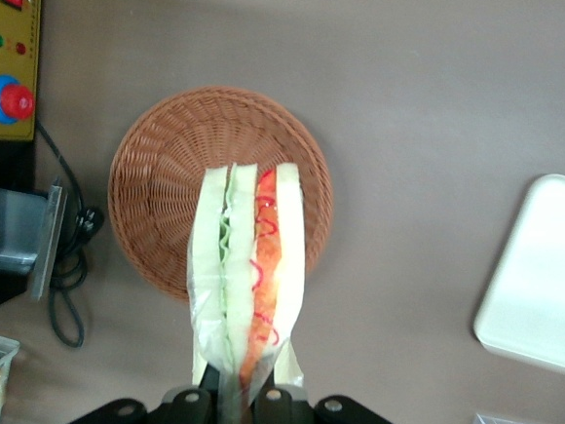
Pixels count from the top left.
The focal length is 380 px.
What's the depth to the sandwich at 246,275? No need to be exact. -> 141 mm.
Report the depth value at the basket at 159,186. No need to be exact. -> 538 mm.
how far apart the sandwich at 246,275 and the basket at 159,186
No need to be exact. -> 432 mm.
From the camera's point of view, how much farther is the surface at 147,387 than the surface at 484,169? No need to be exact. -> 87 mm.
What's the depth of the tray at 547,281 in this frame? No need to be exact. -> 534 mm.
distance camera the surface at 209,2
No need to be exact. -> 508 mm.
Could you figure out which of the surface at 423,392 and the surface at 372,22 is farther away? -> The surface at 423,392.
